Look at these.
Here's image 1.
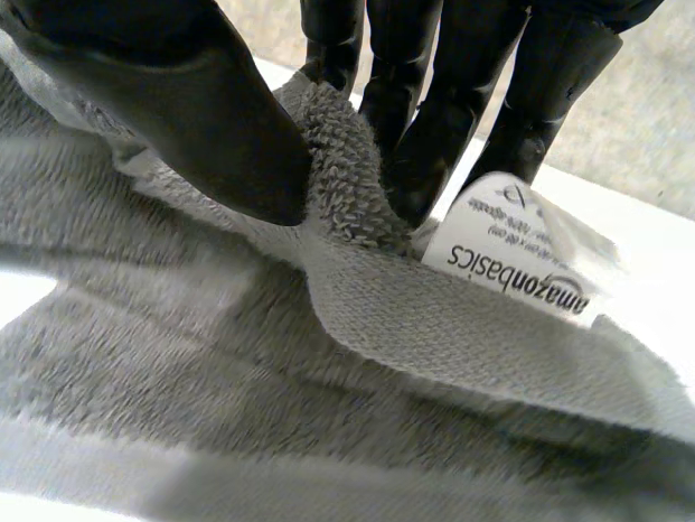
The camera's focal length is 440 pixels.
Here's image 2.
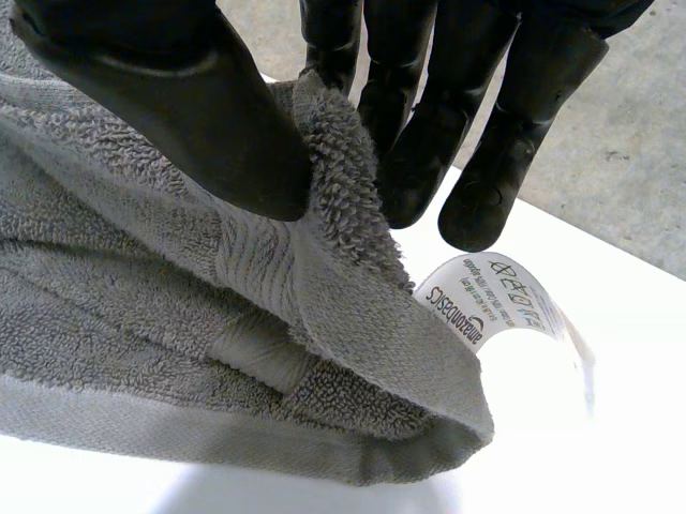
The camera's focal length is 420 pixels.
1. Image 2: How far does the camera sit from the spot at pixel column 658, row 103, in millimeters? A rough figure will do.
518 mm.
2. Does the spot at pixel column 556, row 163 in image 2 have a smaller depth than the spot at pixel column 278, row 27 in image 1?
Yes.
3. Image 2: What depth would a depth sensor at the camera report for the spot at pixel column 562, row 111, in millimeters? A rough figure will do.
565 mm.
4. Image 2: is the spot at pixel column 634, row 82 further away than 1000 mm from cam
No.
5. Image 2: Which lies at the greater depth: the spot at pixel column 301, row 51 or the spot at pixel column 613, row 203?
The spot at pixel column 301, row 51.
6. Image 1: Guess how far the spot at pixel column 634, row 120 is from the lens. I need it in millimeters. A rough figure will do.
547 mm.
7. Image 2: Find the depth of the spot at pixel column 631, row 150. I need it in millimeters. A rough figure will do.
547 mm.
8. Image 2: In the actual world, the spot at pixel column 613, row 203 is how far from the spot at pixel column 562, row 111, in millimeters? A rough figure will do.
146 mm.
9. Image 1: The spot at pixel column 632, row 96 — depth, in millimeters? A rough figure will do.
538 mm.
